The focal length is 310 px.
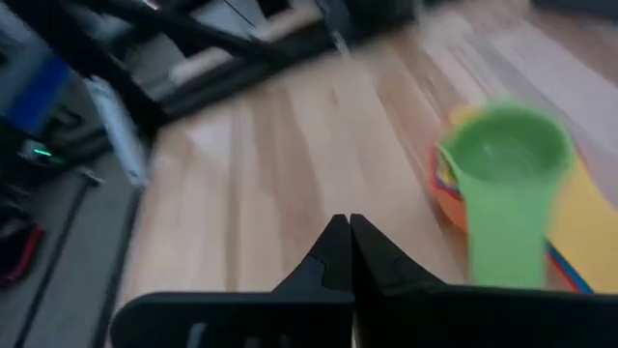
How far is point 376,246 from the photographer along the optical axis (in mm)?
79

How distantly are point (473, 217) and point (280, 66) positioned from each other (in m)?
0.344

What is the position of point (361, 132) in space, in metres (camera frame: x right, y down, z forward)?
(0.054, -0.045, 0.327)

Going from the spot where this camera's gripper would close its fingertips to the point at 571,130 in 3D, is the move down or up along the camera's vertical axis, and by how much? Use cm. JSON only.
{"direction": "up", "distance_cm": 5.5}

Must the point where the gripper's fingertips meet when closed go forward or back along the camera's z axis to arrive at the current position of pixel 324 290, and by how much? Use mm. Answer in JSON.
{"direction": "back", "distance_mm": 51}

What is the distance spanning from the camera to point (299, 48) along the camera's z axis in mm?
430

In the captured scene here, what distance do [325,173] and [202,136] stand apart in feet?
0.686

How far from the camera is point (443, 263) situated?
0.222 m

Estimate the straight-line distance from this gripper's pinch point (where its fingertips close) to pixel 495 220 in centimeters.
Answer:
11.0

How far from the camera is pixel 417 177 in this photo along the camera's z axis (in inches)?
10.67

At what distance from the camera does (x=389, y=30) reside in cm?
41.3

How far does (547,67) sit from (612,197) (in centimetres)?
14.3

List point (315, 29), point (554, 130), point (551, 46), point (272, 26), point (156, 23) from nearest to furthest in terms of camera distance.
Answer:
point (554, 130) → point (551, 46) → point (156, 23) → point (315, 29) → point (272, 26)

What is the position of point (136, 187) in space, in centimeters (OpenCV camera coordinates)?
(-23.3, 1.5, 41.7)

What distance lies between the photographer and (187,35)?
15.17 inches

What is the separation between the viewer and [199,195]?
0.363m

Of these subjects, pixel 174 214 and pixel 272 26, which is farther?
pixel 272 26

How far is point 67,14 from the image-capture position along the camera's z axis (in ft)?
1.155

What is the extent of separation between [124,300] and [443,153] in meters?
0.327

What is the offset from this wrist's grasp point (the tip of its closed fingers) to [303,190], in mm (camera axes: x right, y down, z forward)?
(-17, -4, 200)

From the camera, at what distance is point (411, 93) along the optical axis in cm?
33.3

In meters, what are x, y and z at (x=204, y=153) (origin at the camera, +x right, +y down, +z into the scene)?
(-0.138, -0.030, 0.407)

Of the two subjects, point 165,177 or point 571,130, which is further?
point 165,177

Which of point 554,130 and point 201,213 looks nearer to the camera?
point 554,130

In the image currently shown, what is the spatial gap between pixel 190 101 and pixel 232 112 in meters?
0.080

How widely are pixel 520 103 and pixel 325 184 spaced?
190 mm

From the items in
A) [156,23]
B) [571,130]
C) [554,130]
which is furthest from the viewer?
[156,23]
